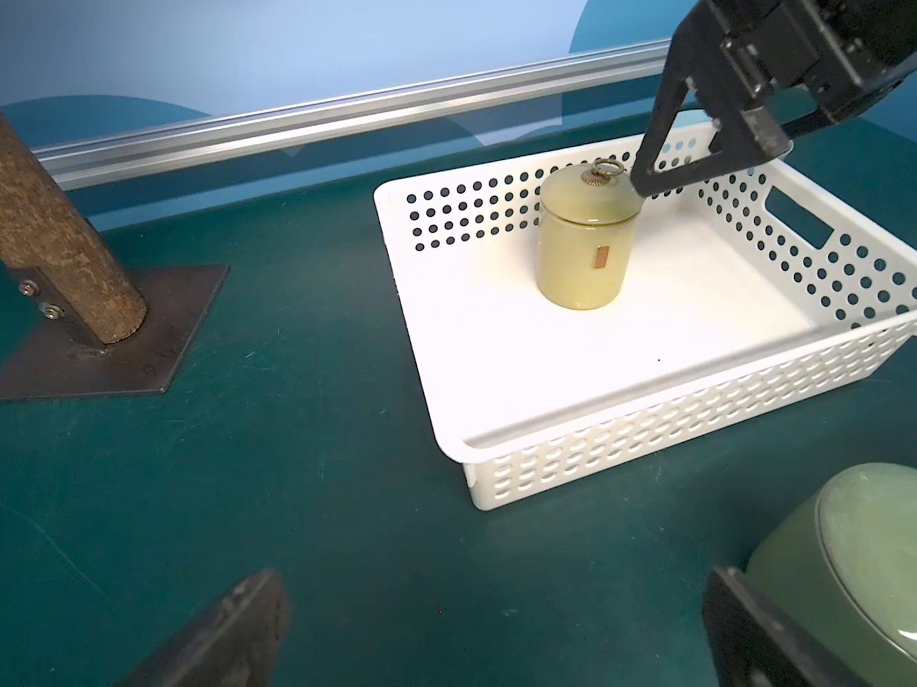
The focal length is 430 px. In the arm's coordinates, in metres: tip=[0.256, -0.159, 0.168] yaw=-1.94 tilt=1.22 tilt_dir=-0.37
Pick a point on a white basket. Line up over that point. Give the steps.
White basket: pixel (558, 391)
Spot straight below the gripper: (501, 682)
Gap right in the image ~ 0.043 m
Gap up in the image ~ 0.157 m
Image right, in the arm's axes = (cos(yaw), sin(yaw)) = (cos(-1.94), sin(-1.94)) = (-0.361, -0.933)
Image up, in the arm's axes = (-sin(yaw), cos(yaw)) = (0.933, -0.361)
Move = gap right * image right + gap up * image up = 0.043 * (-0.361, -0.933) + 0.157 * (0.933, -0.361) = (0.131, -0.097) m
Target = tip + move = (0.256, -0.159) + (0.131, -0.097) = (0.387, -0.256) m
Distance to move = sqrt(0.131**2 + (-0.097)**2) = 0.163 m
Already lined up (within 0.02 m)? 0.163 >= 0.02, so no
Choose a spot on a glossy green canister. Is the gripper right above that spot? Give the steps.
Glossy green canister: pixel (887, 561)
Spot straight below the gripper: (501, 682)
Gap right in the image ~ 0.148 m
Gap up in the image ~ 0.025 m
Image right, in the arm's axes = (cos(yaw), sin(yaw)) = (cos(-1.94), sin(-1.94)) = (-0.361, -0.933)
Image up, in the arm's axes = (-sin(yaw), cos(yaw)) = (0.933, -0.361)
Move = gap right * image right + gap up * image up = 0.148 * (-0.361, -0.933) + 0.025 * (0.933, -0.361) = (-0.030, -0.147) m
Target = tip + move = (0.256, -0.159) + (-0.030, -0.147) = (0.226, -0.306) m
Distance to move = sqrt((-0.030)**2 + (-0.147)**2) = 0.150 m
Lined up (within 0.02 m)? 0.150 >= 0.02, so no
